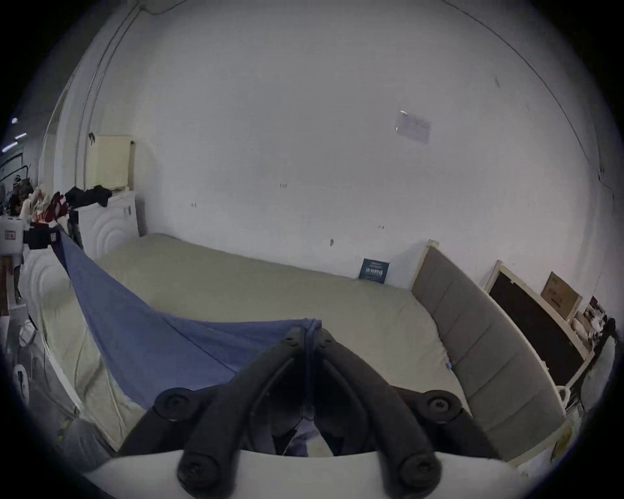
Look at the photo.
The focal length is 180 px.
What's the z-distance of the spot at pixel 461,257 from the camera?
1048 millimeters

What's the as-the-crow-flies distance from the spot at pixel 408,232 to the spot at pixel 355,275?
438 millimeters

Which one is farther, camera-wise: the spot at pixel 184,155 or the spot at pixel 441,112?
The spot at pixel 184,155

Can you see whether the spot at pixel 328,303 or the spot at pixel 355,275 is farther from the camera?
The spot at pixel 355,275

